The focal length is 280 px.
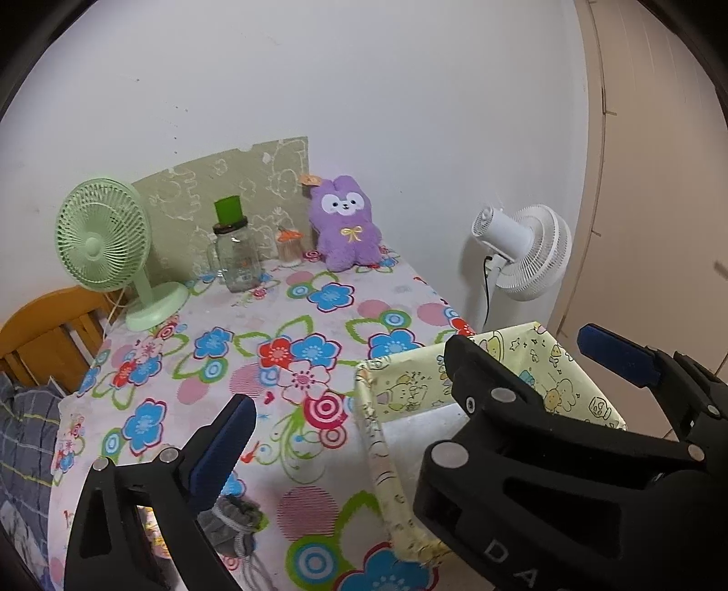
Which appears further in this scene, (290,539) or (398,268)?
(398,268)

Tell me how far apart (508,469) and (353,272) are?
0.530 m

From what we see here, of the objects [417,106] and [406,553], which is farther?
[417,106]

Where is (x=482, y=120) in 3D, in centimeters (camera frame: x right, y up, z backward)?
(32.7, 55.7, -59.6)

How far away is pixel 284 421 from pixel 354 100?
64.6 centimetres

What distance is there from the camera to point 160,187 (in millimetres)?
453

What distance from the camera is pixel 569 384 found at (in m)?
0.202

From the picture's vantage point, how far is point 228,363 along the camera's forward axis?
362mm

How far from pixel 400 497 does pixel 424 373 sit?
121mm

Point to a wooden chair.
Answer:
(41, 332)

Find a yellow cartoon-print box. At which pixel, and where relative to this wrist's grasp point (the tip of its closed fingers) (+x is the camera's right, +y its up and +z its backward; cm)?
[378, 437], offset (0.7, -4.1, -3.7)

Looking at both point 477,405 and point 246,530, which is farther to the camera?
point 246,530

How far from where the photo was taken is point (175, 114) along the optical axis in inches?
14.64

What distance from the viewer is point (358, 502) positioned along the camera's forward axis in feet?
0.698

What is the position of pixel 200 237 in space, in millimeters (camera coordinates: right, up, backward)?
(-393, 189, -558)

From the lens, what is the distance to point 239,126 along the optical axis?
0.451 meters

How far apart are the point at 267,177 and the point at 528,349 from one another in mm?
596

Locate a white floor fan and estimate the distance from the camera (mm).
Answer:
(523, 255), 648 mm

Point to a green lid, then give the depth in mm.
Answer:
[228,211], 443 mm

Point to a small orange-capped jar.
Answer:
[289,246]

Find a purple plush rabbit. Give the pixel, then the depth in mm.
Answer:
(346,227), 541 mm

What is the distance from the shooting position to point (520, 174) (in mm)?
728

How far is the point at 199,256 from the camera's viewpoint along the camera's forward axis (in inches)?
22.83
